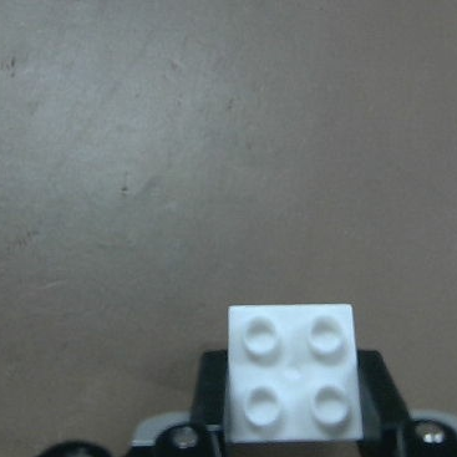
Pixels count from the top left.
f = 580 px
The estimated width of the block is 31 mm.
In this image, the depth of the block is roughly 142 mm.
